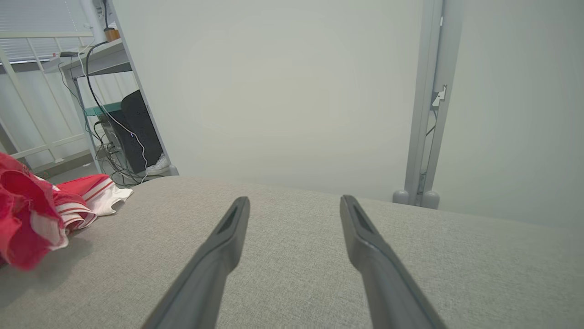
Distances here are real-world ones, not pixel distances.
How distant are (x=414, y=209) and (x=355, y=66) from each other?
36.7 cm

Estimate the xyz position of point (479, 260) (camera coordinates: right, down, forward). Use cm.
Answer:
(19.4, 7.9, 22.4)

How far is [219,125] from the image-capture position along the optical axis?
2.605ft

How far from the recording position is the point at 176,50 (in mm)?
725

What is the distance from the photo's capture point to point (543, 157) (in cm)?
43.9

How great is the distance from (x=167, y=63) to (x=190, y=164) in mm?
388

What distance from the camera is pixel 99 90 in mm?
2152

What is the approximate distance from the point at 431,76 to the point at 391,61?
0.089 metres

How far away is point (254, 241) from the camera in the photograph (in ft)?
0.936

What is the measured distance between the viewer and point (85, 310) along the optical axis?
22.2 cm

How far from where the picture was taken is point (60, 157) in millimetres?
2090

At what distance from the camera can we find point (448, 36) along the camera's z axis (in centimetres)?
43.1

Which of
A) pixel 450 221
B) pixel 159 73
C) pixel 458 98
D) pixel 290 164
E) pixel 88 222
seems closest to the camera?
pixel 450 221

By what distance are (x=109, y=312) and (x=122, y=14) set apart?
990 millimetres

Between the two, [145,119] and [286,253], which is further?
[145,119]

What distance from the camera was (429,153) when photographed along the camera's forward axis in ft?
1.786

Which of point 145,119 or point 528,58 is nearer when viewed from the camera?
point 528,58

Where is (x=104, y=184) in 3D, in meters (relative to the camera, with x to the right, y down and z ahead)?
(-0.394, 0.002, 0.467)

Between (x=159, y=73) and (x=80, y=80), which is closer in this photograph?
(x=159, y=73)

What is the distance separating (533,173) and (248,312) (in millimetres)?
631

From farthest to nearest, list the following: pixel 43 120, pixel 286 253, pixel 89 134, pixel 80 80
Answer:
pixel 43 120 → pixel 89 134 → pixel 80 80 → pixel 286 253

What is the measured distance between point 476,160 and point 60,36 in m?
3.287

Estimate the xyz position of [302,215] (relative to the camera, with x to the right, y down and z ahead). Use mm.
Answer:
(16, 48, 333)
